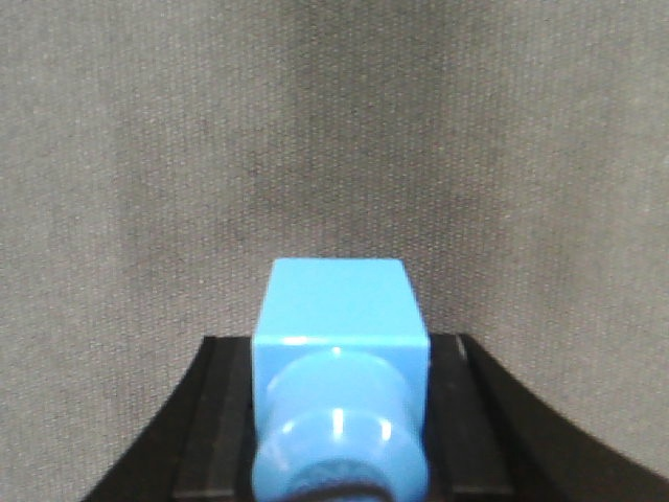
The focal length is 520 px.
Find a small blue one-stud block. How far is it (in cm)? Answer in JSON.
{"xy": [342, 342], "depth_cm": 8.6}
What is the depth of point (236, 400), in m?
0.089
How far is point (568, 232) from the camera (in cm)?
17.8
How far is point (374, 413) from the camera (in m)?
0.075
